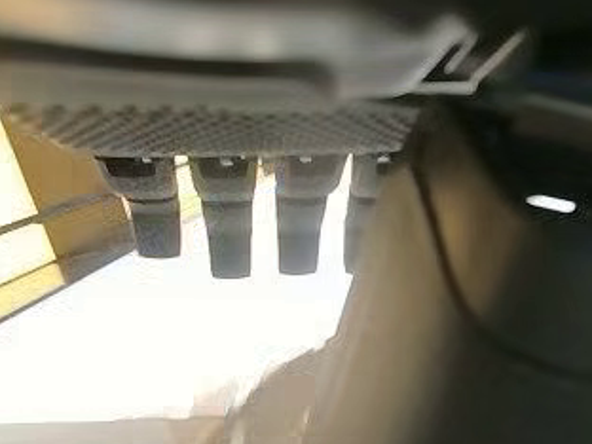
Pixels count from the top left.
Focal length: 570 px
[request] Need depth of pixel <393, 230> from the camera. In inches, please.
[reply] 2.4
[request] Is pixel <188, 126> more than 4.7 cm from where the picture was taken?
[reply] Yes.
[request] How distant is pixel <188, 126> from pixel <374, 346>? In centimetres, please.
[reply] 3.6
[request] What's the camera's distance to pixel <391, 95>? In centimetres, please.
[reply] 6.5
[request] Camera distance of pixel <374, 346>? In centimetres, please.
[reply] 6.2
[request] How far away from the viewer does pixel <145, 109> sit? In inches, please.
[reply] 2.7
